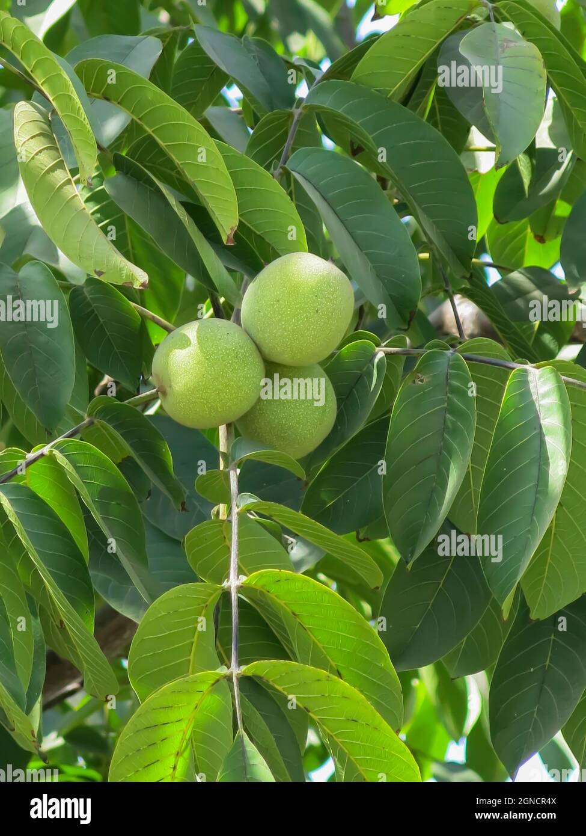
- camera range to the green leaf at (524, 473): 58.0 cm.
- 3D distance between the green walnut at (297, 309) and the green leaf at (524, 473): 12.3 cm.
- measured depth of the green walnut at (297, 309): 63.0 cm.
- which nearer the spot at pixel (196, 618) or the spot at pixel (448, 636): The spot at pixel (196, 618).
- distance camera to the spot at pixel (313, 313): 63.3 cm.
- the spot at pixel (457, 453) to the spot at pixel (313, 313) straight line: 9.0 cm.
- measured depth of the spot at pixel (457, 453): 60.0 cm.
